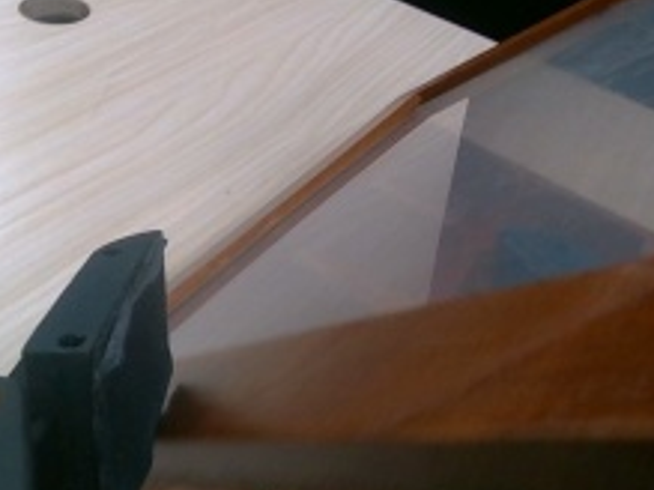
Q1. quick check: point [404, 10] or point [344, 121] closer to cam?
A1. Point [344, 121].

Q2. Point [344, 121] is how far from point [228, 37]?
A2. 12.2 cm.

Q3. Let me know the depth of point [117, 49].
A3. 42.8 cm.

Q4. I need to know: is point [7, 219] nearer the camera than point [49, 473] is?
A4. Nope.

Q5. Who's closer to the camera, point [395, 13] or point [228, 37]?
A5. Point [228, 37].

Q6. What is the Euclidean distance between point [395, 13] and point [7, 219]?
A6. 38.9 cm.

